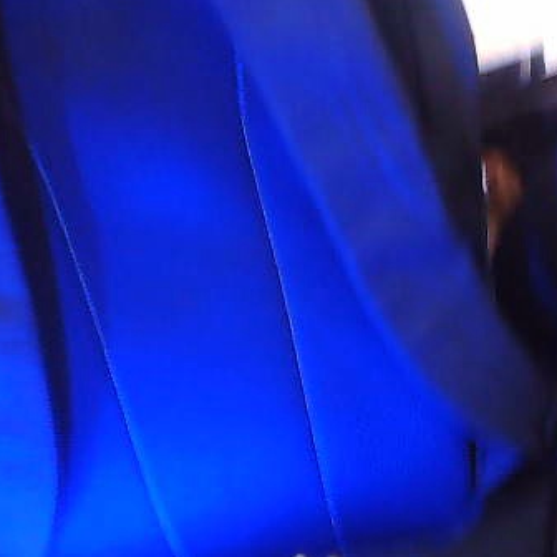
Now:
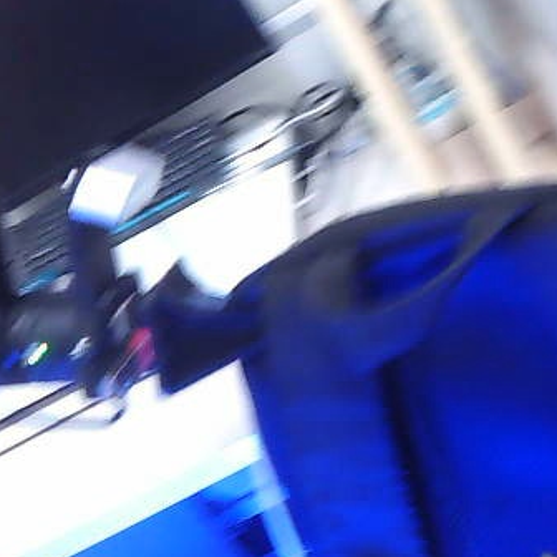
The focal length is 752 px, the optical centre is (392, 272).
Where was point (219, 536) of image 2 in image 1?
out of view
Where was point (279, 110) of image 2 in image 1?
out of view
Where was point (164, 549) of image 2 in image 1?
out of view
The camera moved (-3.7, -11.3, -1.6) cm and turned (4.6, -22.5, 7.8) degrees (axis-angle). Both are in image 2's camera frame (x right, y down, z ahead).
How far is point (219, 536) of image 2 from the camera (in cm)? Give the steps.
Same point in image 1: out of view, so can't triangulate
Estimated depth ≈ 142.0 cm
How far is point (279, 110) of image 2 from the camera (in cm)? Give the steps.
Same point in image 1: out of view, so can't triangulate
Estimated depth ≈ 105.3 cm
